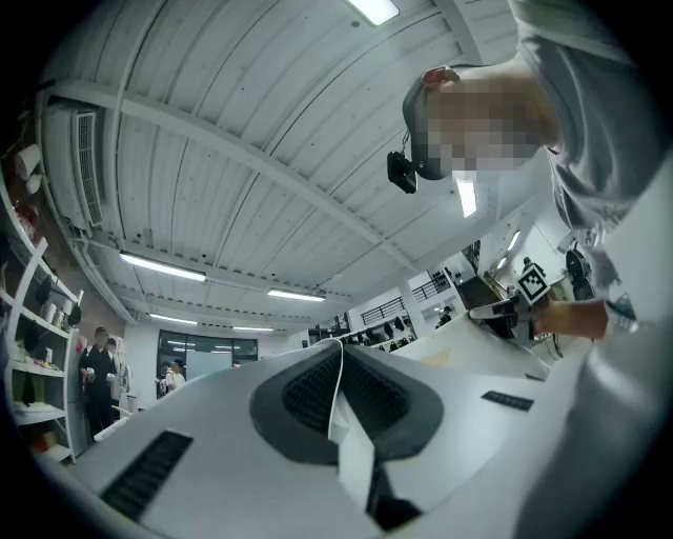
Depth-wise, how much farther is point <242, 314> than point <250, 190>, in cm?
Around 240 cm deeper.
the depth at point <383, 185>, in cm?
Maybe 168 cm.
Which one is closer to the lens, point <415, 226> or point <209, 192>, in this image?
Point <209, 192> is the nearer one.
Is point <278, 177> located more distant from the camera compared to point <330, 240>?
nope
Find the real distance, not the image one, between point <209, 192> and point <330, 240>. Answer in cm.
It comes to 163 cm.
